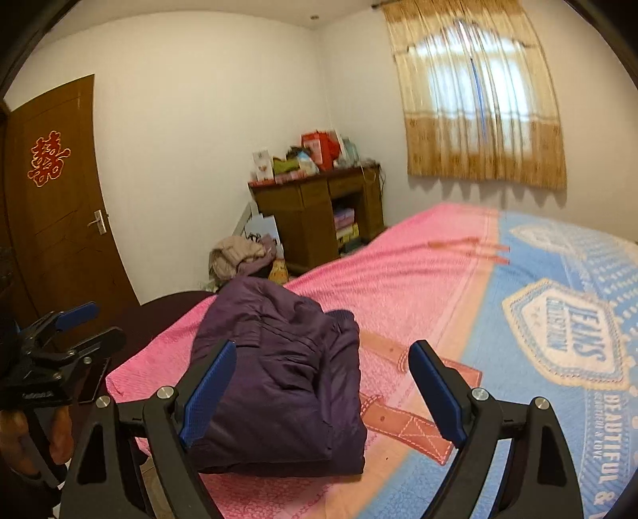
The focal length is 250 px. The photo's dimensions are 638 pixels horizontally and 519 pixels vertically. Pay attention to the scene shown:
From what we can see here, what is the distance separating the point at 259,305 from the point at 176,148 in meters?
1.733

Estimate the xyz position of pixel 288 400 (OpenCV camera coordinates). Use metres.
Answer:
(-0.027, 0.101, 0.180)

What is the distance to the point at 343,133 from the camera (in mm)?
2356

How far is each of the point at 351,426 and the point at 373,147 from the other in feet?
8.246

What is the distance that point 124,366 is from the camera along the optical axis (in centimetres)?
37.4

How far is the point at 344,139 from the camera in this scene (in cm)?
223.7

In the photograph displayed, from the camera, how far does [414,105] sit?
1690 millimetres

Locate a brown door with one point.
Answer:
(60, 208)

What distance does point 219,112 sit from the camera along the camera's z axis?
152.1 cm

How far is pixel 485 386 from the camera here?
0.882ft

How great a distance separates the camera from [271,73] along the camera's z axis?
1712 mm

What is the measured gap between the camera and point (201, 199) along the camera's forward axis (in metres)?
1.634

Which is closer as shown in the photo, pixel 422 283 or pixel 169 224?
pixel 422 283

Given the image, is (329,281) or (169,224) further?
(169,224)

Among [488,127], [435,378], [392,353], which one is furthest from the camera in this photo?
[488,127]

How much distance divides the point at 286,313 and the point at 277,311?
1.2cm

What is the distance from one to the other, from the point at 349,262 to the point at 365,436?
19.52 inches

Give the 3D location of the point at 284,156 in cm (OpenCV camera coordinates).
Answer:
(-34.2, -110.1, 207.8)
